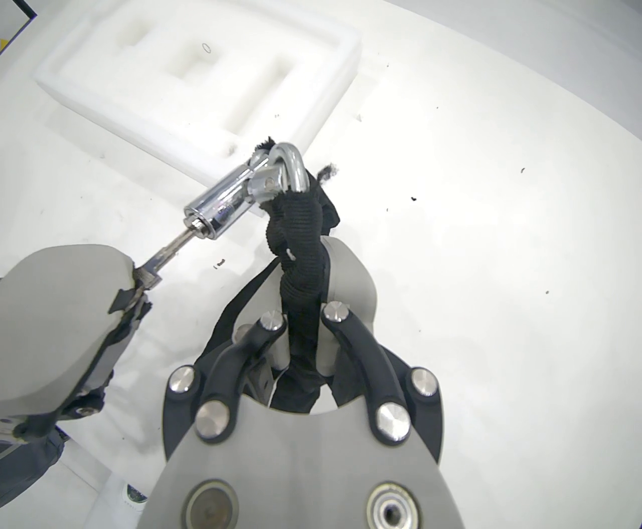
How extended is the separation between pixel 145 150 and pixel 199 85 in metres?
0.088

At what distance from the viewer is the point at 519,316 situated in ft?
0.704

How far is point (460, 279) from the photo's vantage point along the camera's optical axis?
0.728ft

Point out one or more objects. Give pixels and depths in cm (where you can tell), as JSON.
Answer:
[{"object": "black-sleeved cable", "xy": [296, 220]}, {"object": "matt white foam tray", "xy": [115, 99], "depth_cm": 21.9}, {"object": "key", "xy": [165, 255]}]

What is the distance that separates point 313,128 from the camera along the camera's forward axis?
0.759 ft

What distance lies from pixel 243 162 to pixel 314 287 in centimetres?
16.4

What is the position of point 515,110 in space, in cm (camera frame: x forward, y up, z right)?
(25.4, 16.5, 23.5)

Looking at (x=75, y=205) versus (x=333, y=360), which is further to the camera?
(x=75, y=205)

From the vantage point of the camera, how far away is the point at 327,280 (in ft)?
0.281

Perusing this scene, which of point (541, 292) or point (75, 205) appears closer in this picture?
point (541, 292)

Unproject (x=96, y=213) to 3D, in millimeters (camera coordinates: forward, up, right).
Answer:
(239, 42, -221)

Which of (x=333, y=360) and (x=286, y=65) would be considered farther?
(x=286, y=65)

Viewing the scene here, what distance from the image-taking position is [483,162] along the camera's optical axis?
9.55 inches

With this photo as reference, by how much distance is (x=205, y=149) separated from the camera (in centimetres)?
21.0

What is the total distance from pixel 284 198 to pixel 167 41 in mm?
292

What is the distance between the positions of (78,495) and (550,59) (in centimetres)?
160.9

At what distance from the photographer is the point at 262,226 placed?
0.766ft

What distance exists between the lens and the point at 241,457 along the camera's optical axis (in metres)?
0.052
